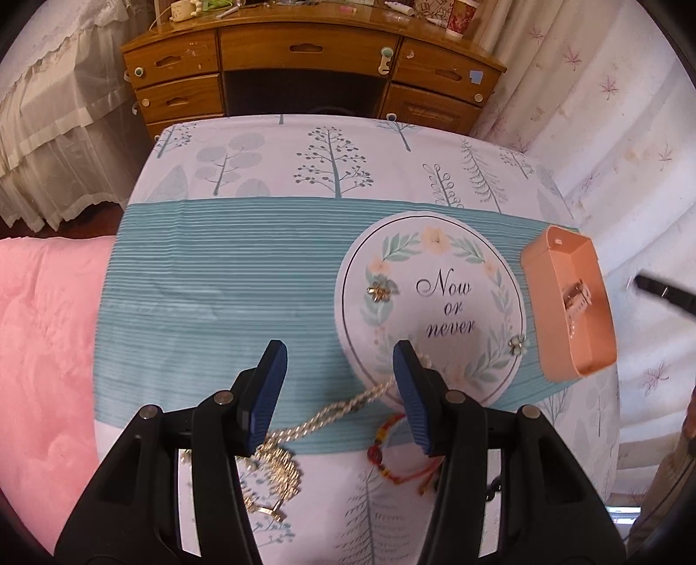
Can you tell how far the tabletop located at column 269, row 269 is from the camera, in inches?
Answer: ~8.8 inches
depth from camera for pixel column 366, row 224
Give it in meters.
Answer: ~0.257 meters
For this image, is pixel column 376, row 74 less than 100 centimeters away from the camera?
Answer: yes
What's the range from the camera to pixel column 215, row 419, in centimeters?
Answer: ~6.5 centimeters
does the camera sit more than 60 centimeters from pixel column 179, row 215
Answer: no
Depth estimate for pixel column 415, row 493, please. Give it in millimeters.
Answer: ~159 millimeters
